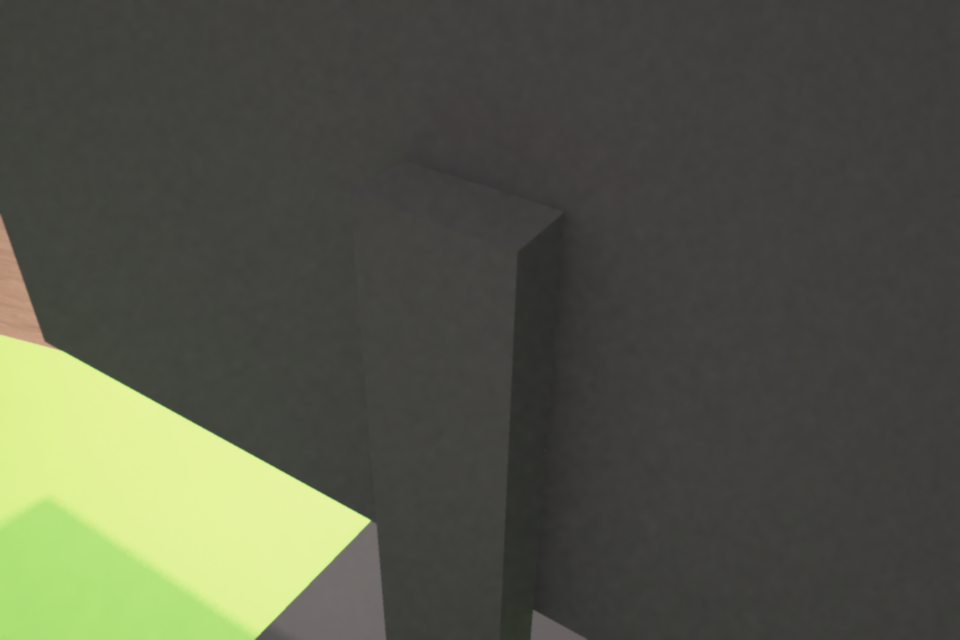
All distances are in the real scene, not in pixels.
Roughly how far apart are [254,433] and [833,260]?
0.909ft

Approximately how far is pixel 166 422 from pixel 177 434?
0.015m

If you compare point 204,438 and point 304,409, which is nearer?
point 304,409

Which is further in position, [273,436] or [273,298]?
[273,436]

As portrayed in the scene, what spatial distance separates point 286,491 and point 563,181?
35.3 cm

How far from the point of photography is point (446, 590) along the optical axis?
1.074 ft

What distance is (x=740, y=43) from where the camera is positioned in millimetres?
195

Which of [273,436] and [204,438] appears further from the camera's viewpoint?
[204,438]

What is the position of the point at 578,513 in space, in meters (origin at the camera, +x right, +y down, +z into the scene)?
(0.034, 0.066, 0.305)

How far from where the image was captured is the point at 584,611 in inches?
13.06

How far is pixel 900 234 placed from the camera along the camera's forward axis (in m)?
0.197

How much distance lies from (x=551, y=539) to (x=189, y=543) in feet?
0.868

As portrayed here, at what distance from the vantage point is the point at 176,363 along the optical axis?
412 millimetres

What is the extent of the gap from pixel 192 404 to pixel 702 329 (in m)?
0.272

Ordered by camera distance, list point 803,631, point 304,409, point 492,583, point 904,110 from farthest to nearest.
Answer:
point 304,409 > point 492,583 > point 803,631 > point 904,110

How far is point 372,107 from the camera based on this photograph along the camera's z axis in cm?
26.5

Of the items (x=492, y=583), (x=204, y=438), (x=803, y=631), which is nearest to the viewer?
(x=803, y=631)

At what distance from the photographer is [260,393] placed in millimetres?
383

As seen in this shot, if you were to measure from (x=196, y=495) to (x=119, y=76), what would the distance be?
0.283 m

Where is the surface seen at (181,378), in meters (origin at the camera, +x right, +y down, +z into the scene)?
(-0.140, 0.027, 0.417)

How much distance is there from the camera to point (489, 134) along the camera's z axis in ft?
0.806

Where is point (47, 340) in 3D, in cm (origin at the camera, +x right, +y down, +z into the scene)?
(-23.3, 1.1, 48.0)

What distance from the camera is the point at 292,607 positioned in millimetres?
456
